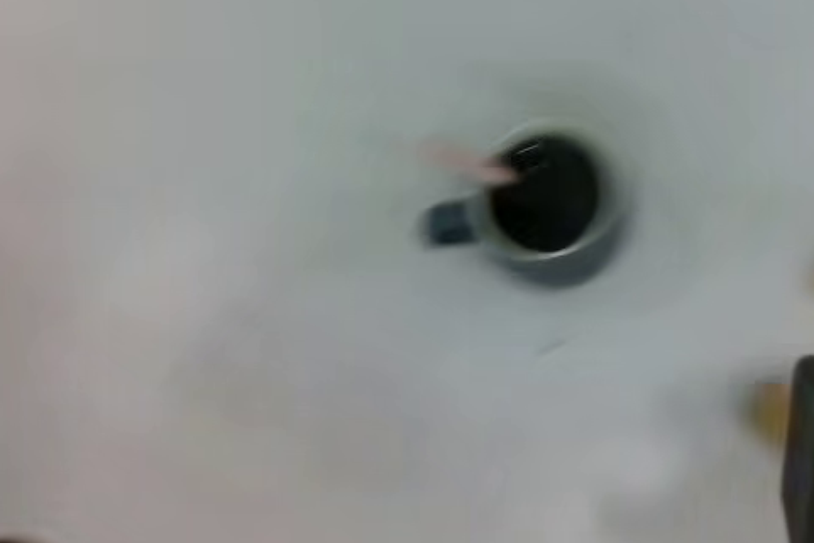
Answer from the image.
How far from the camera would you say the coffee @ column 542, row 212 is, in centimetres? About 60.4 cm
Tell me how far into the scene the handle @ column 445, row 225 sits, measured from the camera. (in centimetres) About 65.2 cm
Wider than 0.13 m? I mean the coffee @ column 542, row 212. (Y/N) N
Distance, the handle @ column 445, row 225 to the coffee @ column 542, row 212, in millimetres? About 77 mm
